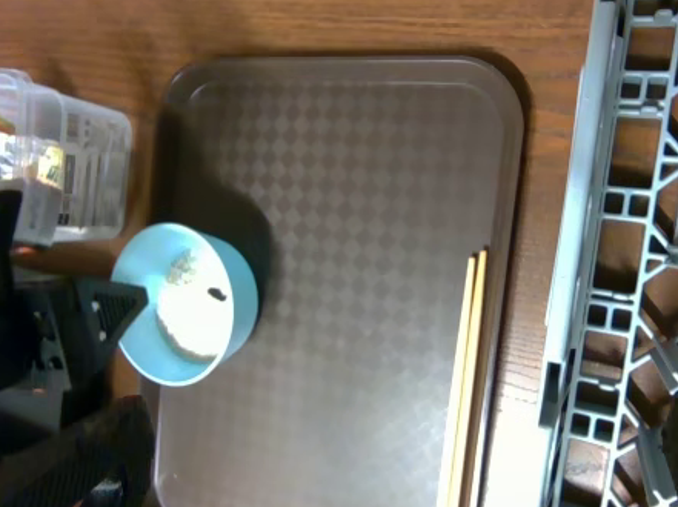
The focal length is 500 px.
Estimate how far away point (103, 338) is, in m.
0.34
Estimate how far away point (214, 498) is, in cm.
41.6
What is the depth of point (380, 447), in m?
0.36
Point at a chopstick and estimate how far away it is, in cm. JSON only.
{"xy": [452, 493], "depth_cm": 34.0}
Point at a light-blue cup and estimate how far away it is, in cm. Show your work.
Position in the image: (159, 246)
Endpoints: (178, 224), (196, 382)
Size in the image = sqrt((196 - 178)^2 + (382 - 224)^2) = 159 px
True size: about 11.9 cm
Distance = focal length * true size / size in the image = 500 * 11.9 / 159 = 37.4 cm
